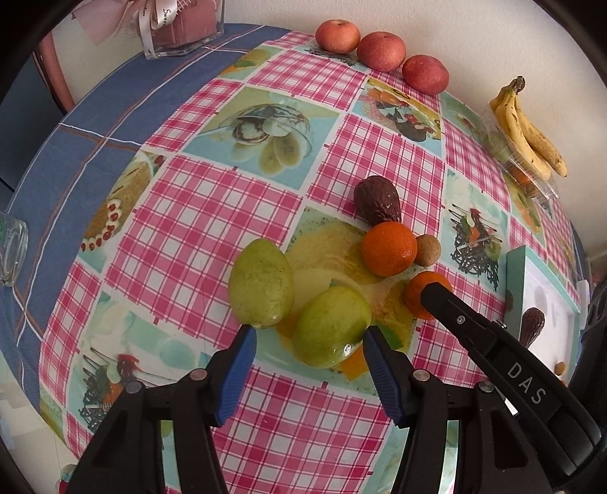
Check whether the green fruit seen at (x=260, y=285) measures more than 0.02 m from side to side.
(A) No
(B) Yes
B
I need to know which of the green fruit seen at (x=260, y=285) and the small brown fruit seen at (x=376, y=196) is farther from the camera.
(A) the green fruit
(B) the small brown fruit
B
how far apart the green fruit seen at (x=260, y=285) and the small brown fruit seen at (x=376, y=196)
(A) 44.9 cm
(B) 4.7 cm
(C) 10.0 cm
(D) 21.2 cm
C
